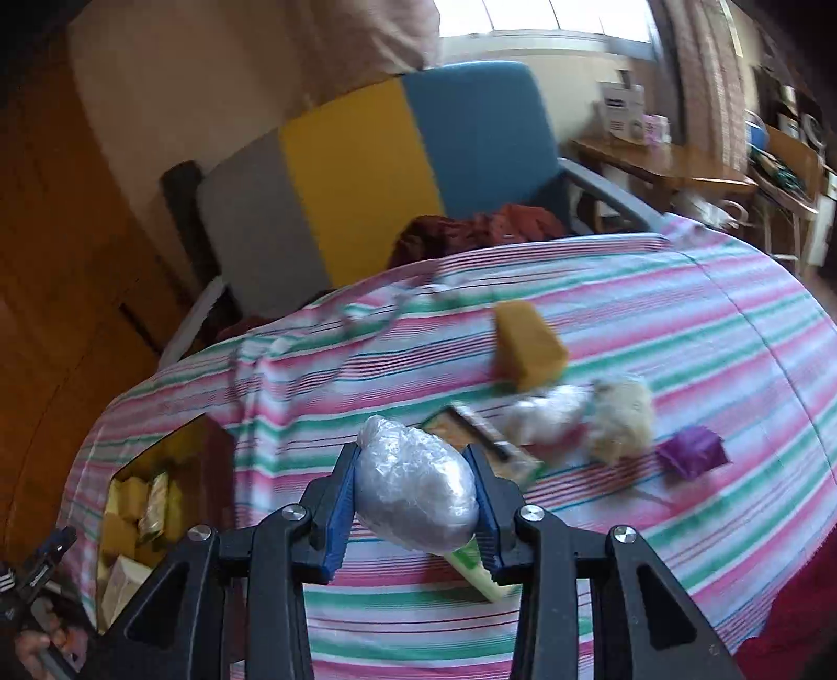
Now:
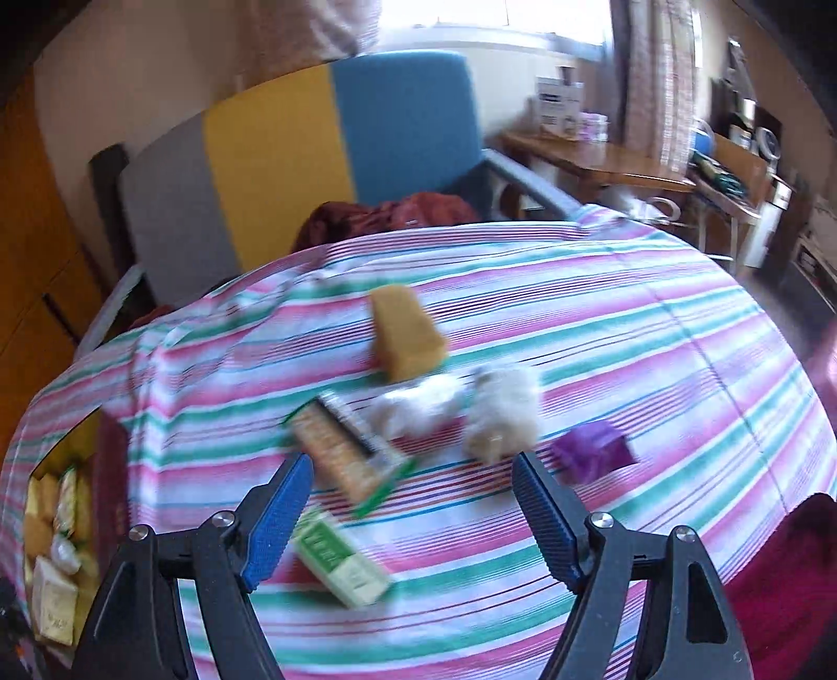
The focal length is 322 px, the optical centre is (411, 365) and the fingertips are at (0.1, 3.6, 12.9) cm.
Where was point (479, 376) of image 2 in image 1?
[599, 386]
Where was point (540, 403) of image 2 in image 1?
[652, 409]
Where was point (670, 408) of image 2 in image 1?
[754, 414]
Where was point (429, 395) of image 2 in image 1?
[556, 404]
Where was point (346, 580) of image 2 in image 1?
[485, 575]
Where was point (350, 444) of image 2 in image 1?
[486, 450]
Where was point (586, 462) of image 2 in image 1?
[688, 464]
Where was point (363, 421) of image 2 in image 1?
[495, 428]
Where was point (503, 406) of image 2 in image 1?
[622, 414]
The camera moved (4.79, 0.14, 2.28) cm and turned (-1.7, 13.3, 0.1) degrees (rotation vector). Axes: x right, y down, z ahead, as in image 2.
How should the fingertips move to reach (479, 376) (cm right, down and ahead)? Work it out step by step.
Same point in image 1: (599, 386)
Lens distortion: too large to triangulate
Depth by eye ~ 25.0 cm
Right of the camera = (x - centre x) * depth / focal length = (479 - 411) * 25.0 / 322 = 5.3 cm
Down from the camera = (y - centre y) * depth / focal length = (376 - 365) * 25.0 / 322 = 0.9 cm
From the fingertips = (right, down, depth) - fingertips = (5.3, 0.9, 25.0) - (0.1, 3.6, 12.9) = (5.2, -2.7, 12.1) cm
Between the fingers? no
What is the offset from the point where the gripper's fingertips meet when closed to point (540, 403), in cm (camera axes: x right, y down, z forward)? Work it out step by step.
Same point in image 1: (652, 409)
Lens distortion: too large to triangulate
Depth by eye ~ 21.8 cm
Right of the camera ~ 9.3 cm
Down from the camera ~ 2.8 cm
From the fingertips = (right, down, depth) - fingertips = (9.3, 2.8, 21.8) - (0.1, 3.6, 12.9) = (9.2, -0.8, 8.9) cm
Between the fingers? no
